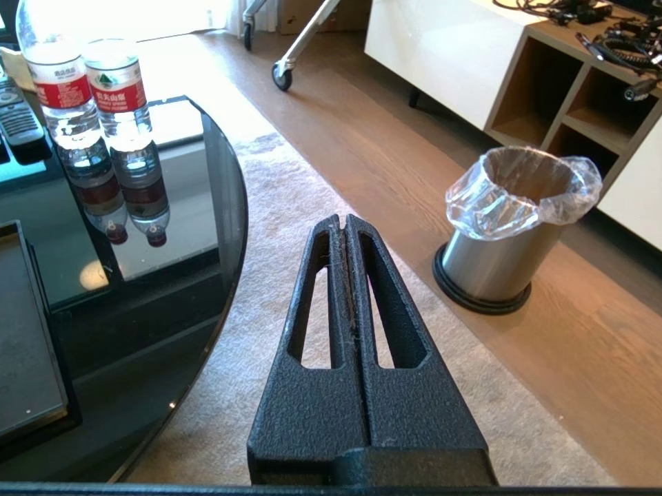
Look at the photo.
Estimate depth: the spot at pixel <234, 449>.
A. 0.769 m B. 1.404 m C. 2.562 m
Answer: A
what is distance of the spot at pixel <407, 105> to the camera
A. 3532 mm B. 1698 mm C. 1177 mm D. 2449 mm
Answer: B
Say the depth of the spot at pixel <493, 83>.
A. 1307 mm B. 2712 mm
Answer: A
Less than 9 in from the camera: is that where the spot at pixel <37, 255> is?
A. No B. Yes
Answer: A
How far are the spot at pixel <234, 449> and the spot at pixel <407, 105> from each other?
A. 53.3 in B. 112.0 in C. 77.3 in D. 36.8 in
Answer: A
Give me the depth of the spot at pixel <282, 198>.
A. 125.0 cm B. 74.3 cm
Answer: A
